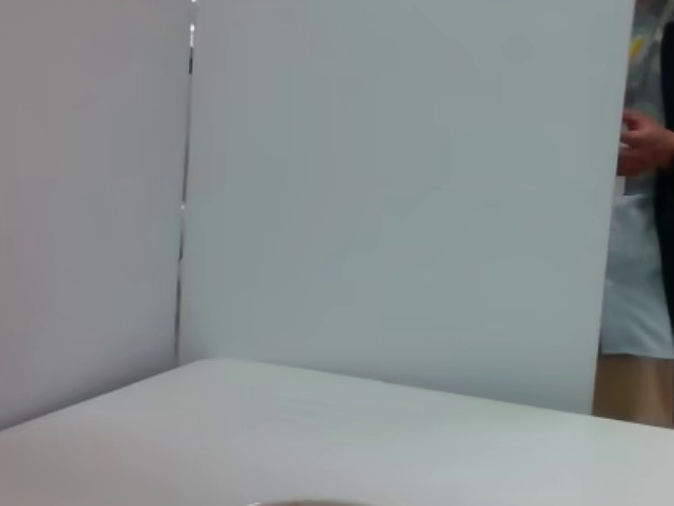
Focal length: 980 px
Give me the depth of the spot at pixel [582, 459]. (Unit: centimetres) A rough figure will do.
=> Roughly 72 centimetres.
What's the z-distance of the spot at pixel [143, 243] from the camera? (Unit: centimetres) A rough figure will do.
=> Roughly 92 centimetres.
Tell me the distance between the camera and the white partition panel at pixel [414, 112]. (Unit: centimetres) A rough figure will do.
=> Roughly 93 centimetres.
Find the distance between the spot at pixel [241, 282] and the camera. (Unit: centimetres) A rough figure will do.
=> Roughly 99 centimetres.
Farther one, the spot at pixel [387, 469] or the spot at pixel [306, 264]?
=> The spot at pixel [306, 264].
depth check: the spot at pixel [139, 147] vs the spot at pixel [293, 437], which is farther
=> The spot at pixel [139, 147].
Kindly provide the distance between the white partition panel at pixel [414, 112] and the spot at pixel [143, 243]. (Unit: centimetres) A rough figure will do.
=> Roughly 28 centimetres.
